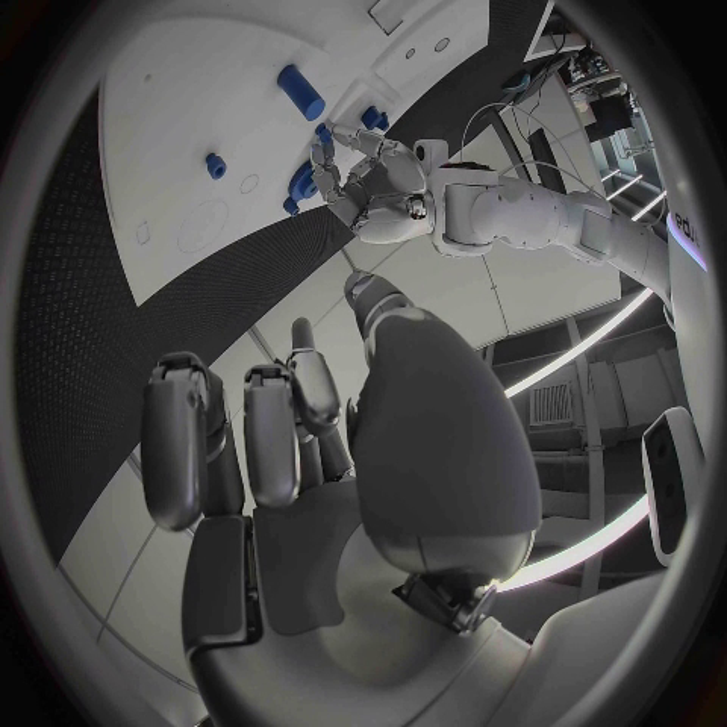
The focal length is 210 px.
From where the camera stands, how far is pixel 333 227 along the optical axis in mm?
653

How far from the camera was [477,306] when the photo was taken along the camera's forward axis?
1253mm

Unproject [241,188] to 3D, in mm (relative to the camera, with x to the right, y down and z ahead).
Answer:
(-131, -153, 172)

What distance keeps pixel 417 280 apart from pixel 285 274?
0.891m

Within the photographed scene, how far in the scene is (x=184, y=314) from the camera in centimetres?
27.8

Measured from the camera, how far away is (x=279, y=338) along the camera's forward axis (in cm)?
131.6

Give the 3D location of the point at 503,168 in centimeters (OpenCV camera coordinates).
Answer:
(96.8, -104.0, 93.3)

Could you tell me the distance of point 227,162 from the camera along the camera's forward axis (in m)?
0.127

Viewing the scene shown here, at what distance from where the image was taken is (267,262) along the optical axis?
1.470ft

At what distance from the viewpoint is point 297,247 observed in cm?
54.1

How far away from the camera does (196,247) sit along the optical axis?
0.184 metres

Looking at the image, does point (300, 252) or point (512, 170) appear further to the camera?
point (512, 170)

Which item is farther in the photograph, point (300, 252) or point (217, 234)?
point (300, 252)

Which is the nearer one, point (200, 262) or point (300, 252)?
point (200, 262)

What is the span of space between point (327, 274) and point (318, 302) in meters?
0.155

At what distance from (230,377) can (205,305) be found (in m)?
0.997

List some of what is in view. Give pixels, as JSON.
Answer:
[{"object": "glowing curved light strip", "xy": [579, 347]}, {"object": "pale tiled floor", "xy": [452, 293]}]

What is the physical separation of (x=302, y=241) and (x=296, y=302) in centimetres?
81.0
